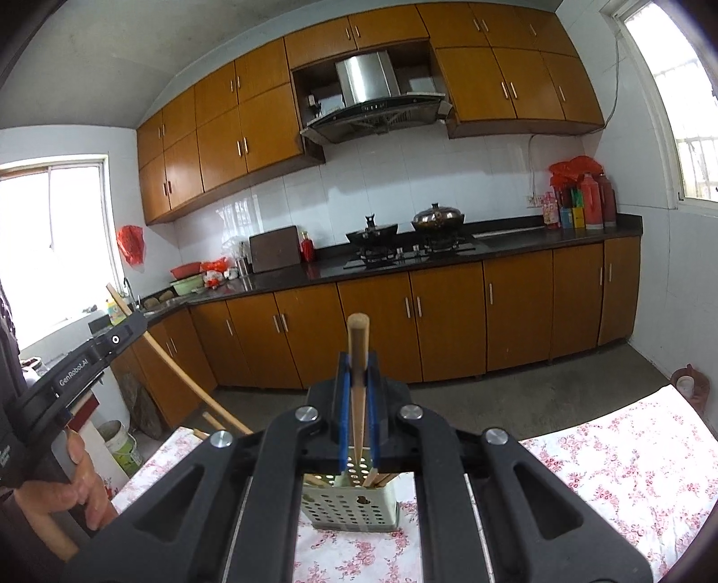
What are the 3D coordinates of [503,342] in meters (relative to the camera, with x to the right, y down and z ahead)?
(0.792, 0.272, 1.343)

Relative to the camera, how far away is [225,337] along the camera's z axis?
1681 millimetres

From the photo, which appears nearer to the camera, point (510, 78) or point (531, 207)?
point (510, 78)

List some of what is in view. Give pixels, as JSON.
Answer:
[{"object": "floral tablecloth", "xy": [606, 471]}]

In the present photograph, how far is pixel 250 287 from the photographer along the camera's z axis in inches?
63.46

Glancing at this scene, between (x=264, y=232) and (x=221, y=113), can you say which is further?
(x=264, y=232)

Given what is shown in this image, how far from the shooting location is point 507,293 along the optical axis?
1.260 m

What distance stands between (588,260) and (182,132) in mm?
2821

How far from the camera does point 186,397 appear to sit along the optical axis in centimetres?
150.7

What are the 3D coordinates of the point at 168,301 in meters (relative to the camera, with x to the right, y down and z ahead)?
(-1.515, 0.071, 1.836)

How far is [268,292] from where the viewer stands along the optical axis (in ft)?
4.946

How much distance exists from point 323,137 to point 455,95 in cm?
84.6

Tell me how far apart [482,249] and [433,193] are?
2.070 ft

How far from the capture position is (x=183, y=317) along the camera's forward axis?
5.345ft

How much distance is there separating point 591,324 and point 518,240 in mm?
699

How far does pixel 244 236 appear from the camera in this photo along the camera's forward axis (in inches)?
81.53

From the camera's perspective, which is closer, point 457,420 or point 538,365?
point 457,420

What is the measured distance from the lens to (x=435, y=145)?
161.4cm
